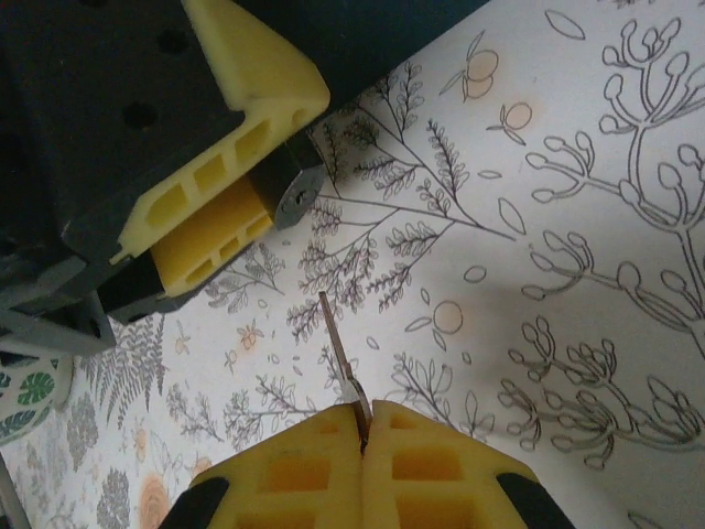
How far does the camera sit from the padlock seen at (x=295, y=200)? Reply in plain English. By my estimate, the padlock seen at (x=295, y=200) is 116 mm from the camera.
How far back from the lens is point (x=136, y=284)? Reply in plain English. The z-distance from the camera to point (x=136, y=284) is 113 mm.
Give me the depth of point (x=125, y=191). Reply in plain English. Point (x=125, y=191) lies at roughly 71 mm from the camera.
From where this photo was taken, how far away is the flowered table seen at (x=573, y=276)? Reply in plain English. The flowered table seen at (x=573, y=276) is at a depth of 95 mm.
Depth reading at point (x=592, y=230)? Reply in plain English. The depth of point (x=592, y=230) is 94 mm.
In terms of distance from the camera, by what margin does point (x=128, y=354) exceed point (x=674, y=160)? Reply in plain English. Along the optical axis, point (x=128, y=354) is offset behind point (x=674, y=160) by 186 mm.
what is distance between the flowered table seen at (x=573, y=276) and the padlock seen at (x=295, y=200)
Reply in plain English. The padlock seen at (x=295, y=200) lies at a distance from the flowered table seen at (x=573, y=276) of about 71 mm.
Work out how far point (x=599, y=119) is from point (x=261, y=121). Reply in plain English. Between point (x=599, y=119) and point (x=261, y=121), the distance is 75 mm.
